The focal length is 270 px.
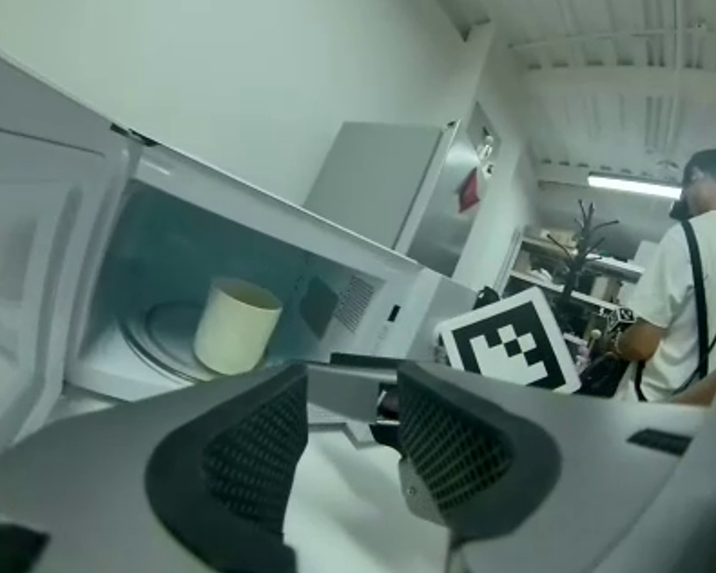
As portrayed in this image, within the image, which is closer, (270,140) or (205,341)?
(205,341)

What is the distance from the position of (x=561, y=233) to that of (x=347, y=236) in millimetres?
3305

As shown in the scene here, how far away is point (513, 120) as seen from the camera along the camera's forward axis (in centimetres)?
184.7

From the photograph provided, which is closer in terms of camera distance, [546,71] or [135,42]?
[135,42]

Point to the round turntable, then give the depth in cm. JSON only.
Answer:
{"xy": [165, 339], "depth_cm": 30.0}

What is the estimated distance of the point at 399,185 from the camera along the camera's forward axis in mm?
884

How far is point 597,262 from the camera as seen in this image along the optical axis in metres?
2.45

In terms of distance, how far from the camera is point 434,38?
1304mm

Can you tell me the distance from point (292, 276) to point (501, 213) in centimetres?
268.3

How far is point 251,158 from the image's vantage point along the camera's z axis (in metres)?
1.01

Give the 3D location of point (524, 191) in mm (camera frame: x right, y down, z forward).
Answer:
(2050, -1090, 2882)

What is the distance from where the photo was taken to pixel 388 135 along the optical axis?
941 mm

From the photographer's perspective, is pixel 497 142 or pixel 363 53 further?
pixel 497 142

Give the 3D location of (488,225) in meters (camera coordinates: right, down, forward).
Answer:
(1.111, -0.485, 2.144)

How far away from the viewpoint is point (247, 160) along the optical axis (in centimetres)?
100.2

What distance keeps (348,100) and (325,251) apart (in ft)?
4.10

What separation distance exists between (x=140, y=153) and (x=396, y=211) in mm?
791

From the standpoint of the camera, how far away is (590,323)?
2.37 m
